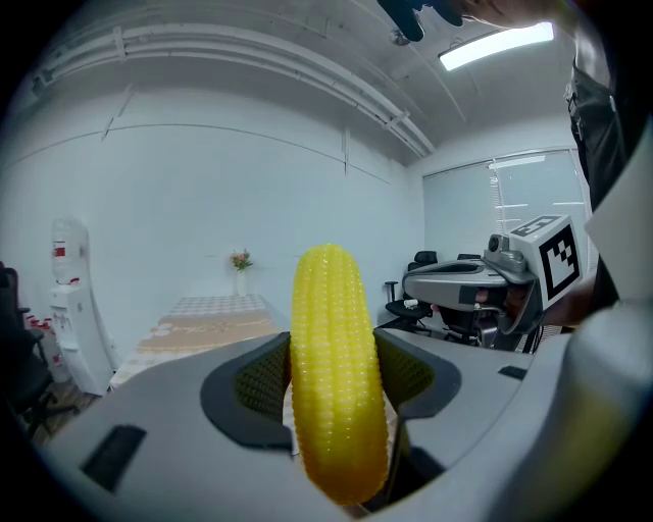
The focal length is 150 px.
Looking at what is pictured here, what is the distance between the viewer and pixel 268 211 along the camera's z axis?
1.20m

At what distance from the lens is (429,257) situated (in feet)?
6.48

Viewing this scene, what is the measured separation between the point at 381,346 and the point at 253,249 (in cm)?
122.9

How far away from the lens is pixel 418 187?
2.21m

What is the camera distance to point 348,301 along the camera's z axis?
102 mm

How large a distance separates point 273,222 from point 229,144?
0.78 meters

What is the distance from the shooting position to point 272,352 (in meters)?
0.08

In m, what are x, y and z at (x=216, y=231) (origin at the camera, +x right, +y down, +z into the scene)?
(-0.811, -0.187, 0.994)

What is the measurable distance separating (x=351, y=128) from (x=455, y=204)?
178.9 cm

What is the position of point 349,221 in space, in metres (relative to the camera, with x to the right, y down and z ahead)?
(0.253, -0.392, 1.663)

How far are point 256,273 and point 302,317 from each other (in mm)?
1199

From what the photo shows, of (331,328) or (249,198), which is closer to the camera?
(331,328)

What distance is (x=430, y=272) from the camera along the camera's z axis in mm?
156

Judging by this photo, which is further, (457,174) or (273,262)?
(457,174)

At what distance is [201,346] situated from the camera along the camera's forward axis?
43.4 cm

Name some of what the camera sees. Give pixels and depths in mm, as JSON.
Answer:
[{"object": "corn cob", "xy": [336, 378], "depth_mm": 77}]

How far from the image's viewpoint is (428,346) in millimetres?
69

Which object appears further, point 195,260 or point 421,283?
point 195,260
